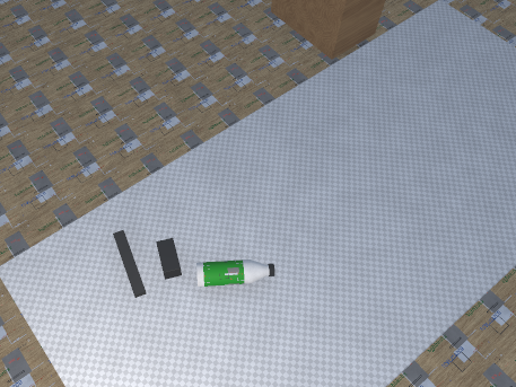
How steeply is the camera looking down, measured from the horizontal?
57°
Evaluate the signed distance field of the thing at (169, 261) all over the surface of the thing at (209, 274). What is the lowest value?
3.7 cm
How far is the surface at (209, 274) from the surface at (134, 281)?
17.8 cm
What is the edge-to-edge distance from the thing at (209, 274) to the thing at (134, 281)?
12.0 cm
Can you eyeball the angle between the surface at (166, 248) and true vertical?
90°
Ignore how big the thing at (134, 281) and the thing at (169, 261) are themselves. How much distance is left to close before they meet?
5.1 cm
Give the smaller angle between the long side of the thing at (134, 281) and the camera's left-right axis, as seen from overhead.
65°
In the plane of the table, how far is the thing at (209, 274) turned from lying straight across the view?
6°
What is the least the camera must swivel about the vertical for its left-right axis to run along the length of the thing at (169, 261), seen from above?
72°
